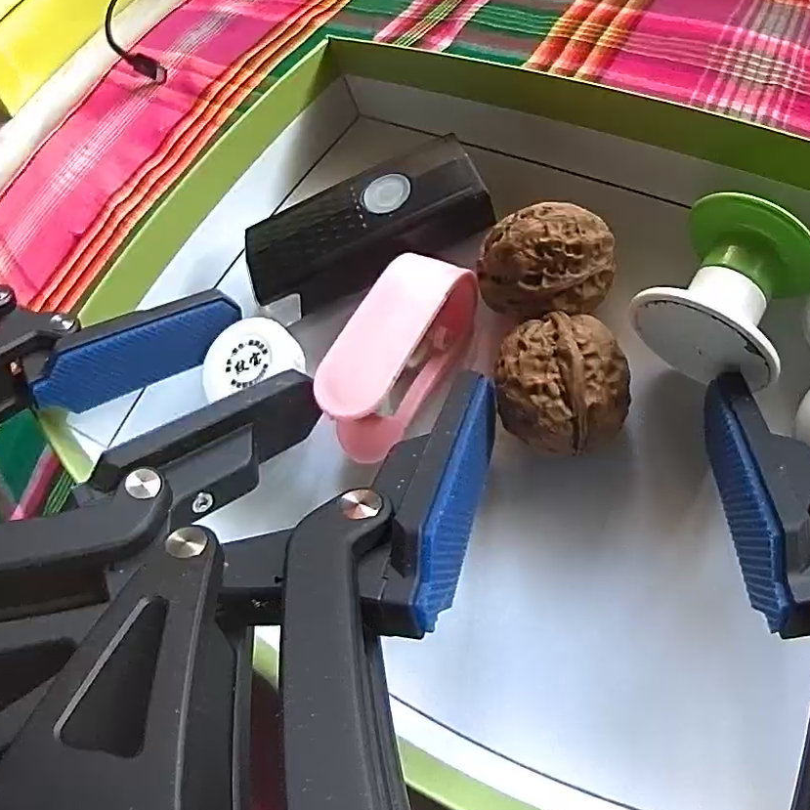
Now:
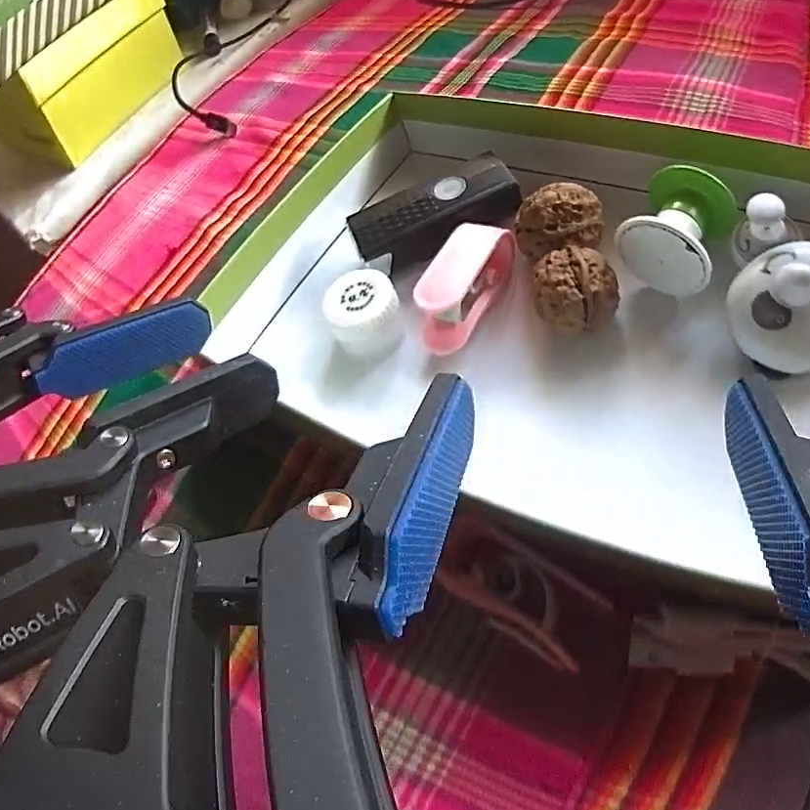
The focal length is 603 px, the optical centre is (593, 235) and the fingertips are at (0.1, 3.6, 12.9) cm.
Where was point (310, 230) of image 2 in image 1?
[214, 230]
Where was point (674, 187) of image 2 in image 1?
[728, 225]
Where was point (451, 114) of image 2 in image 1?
[410, 72]
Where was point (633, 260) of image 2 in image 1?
[657, 340]
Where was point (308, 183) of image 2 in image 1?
[215, 161]
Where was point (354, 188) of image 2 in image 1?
[273, 171]
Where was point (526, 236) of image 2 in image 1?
[493, 287]
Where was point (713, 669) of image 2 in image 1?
out of view
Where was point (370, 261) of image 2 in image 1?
[270, 304]
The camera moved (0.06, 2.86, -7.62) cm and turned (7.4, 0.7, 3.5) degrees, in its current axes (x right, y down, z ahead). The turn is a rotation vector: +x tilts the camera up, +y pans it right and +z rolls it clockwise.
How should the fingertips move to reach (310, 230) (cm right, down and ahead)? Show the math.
In image 1: (214, 230)
Lens distortion: too large to triangulate
Estimated depth ≈ 22.1 cm
Right of the camera ≈ -11.3 cm
Down from the camera ≈ -0.2 cm
Offset = (right, down, depth) - fingertips = (-11.3, -0.2, 22.1) - (0.1, 3.6, 12.9) = (-11.4, -3.8, 9.2) cm
Would the fingertips close on that exact spot? no
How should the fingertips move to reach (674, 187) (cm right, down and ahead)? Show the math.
In image 1: (728, 225)
Lens distortion: small
Without the rotation = (728, 225) rotated by (-7.4, -0.7, -3.5) degrees = (722, 295)
Parallax in y = 295 - 187 = 108 px
Pixels from centre = 295 - 235 = 60 px
Depth = (focal length * move down - pixels from centre * move ahead) / parallax = (603 * 2.86 - 60 * (-7.62)) / 108 = (1724.58 - (-457.2)) / 108 = 2181.78 / 108 = 20.2 cm
Right of the camera = (x - centre x) * depth / focal length = (674 - 593) * 20.2 / 603 = 2.7 cm
Down from the camera = (y - centre y) * depth / focal length = (187 - 235) * 20.2 / 603 = -1.6 cm
Offset = (right, down, depth) - fingertips = (2.7, -1.6, 20.2) - (0.1, 3.6, 12.9) = (2.6, -5.2, 7.3) cm
Would the fingertips close on that exact spot? no
